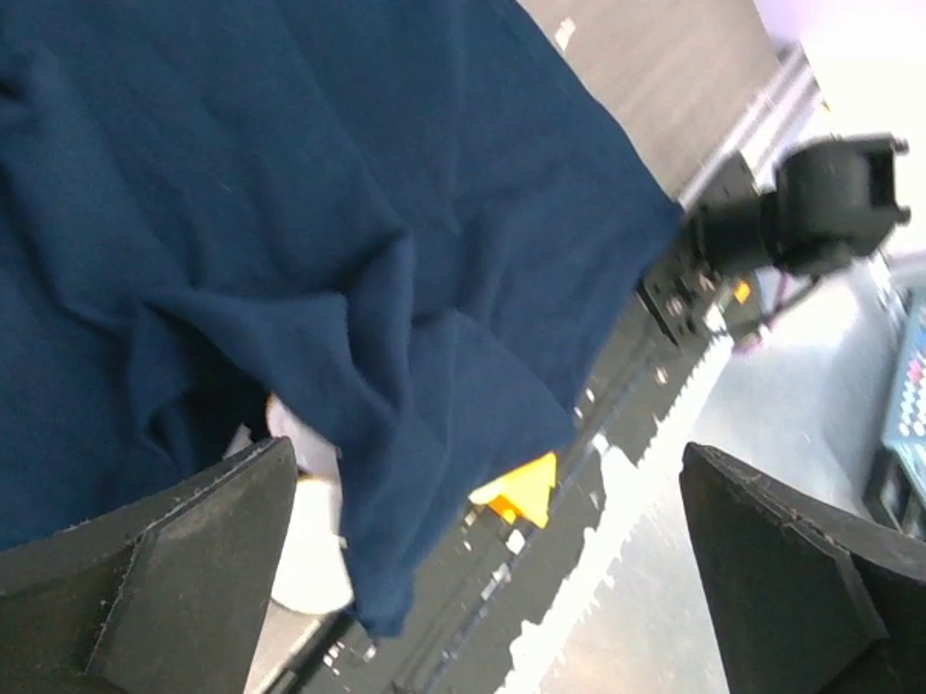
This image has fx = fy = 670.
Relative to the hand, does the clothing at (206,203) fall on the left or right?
Left
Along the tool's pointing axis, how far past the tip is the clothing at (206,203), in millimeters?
Around 170mm
